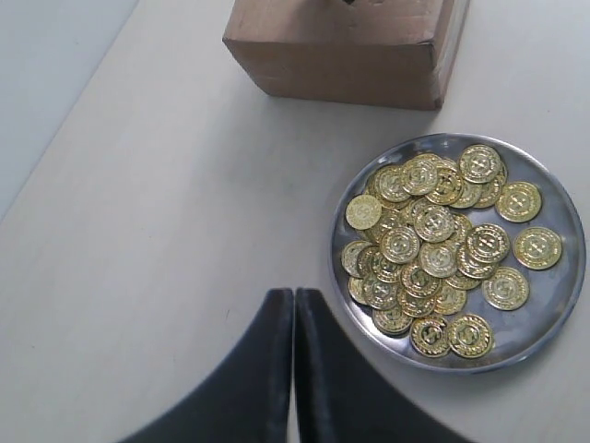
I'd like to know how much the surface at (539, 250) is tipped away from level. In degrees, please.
8
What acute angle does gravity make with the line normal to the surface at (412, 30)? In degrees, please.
1
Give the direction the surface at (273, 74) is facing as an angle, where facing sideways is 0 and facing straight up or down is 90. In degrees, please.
1
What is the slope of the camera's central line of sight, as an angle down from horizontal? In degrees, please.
63
